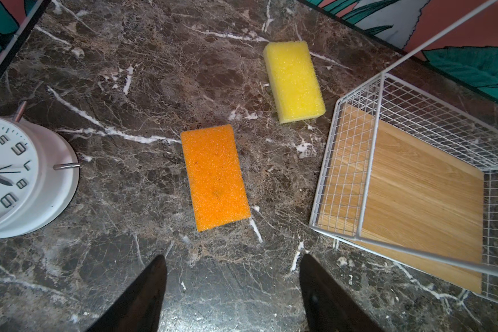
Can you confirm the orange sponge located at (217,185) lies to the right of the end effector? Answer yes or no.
no
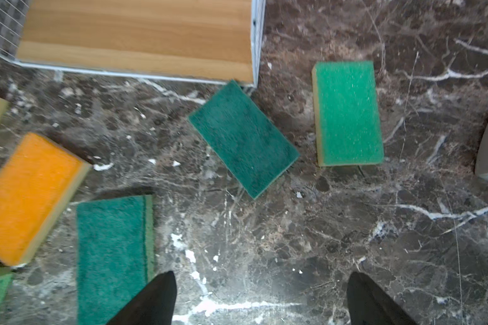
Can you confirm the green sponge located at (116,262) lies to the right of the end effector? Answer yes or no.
no
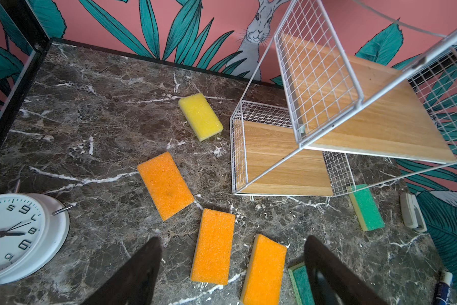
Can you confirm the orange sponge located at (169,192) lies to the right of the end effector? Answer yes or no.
no
